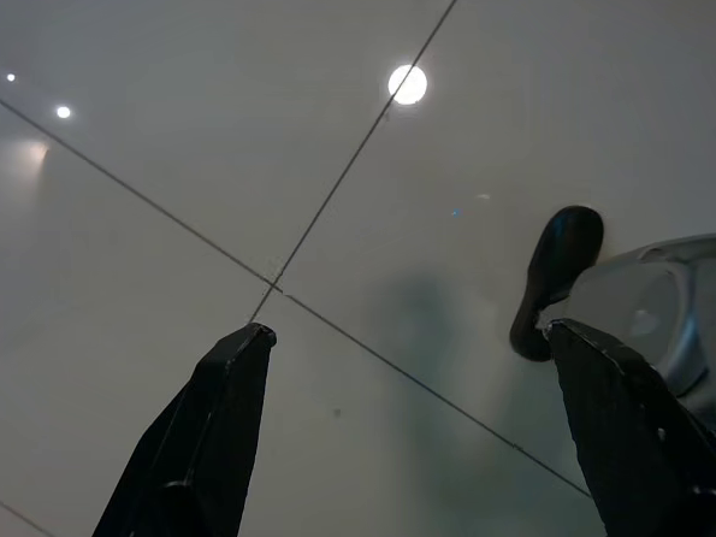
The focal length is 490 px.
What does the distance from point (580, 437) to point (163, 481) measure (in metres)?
0.075

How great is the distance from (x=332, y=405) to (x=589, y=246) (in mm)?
359

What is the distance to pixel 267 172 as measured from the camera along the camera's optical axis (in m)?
0.585

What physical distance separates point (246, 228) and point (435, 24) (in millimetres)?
316

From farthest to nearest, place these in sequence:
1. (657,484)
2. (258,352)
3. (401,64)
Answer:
(401,64)
(258,352)
(657,484)

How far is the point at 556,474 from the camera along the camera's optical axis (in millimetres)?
607

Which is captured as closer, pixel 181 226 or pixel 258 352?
pixel 258 352

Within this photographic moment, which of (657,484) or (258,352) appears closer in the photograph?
(657,484)

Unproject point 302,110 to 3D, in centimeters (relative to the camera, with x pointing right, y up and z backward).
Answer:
(-6.4, 18.3, -57.2)

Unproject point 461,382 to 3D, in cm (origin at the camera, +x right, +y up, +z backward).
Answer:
(12.7, -14.0, -60.0)

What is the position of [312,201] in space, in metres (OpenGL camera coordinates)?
(-0.054, 0.079, -0.586)

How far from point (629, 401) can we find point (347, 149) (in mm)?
523

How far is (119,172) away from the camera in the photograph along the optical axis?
607mm

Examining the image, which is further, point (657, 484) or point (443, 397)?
point (443, 397)

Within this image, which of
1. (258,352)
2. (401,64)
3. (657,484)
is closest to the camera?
(657,484)

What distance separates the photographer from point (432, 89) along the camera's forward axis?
55.8 cm

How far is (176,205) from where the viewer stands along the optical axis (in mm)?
604

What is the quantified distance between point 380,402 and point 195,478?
0.567 metres

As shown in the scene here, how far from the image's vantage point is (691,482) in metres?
0.065

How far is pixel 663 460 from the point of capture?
6.9cm

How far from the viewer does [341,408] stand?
0.621 metres

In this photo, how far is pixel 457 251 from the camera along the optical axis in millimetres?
580

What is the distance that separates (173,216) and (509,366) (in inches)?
17.68
